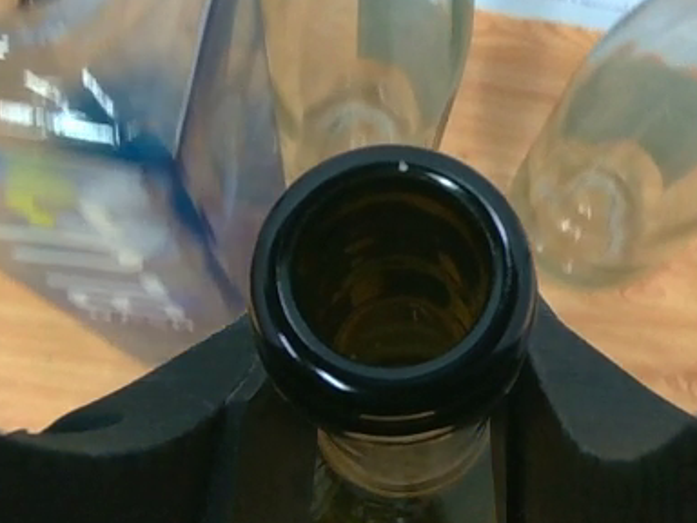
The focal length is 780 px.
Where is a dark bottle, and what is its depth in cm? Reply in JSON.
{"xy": [392, 269], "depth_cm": 11.7}
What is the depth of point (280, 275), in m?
0.095
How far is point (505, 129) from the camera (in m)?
0.436
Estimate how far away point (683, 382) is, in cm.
39.2
